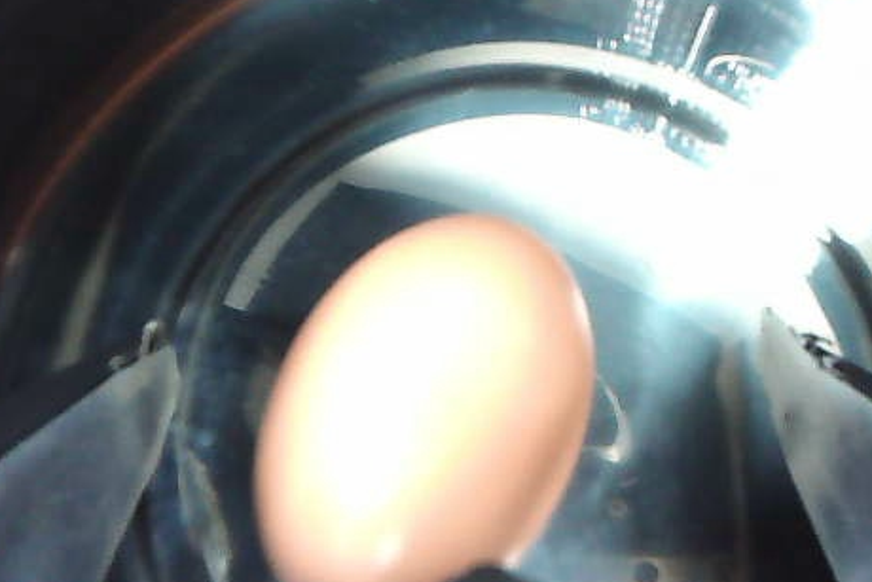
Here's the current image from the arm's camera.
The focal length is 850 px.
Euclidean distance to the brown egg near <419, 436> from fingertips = 3.4 cm
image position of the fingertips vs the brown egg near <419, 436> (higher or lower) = higher
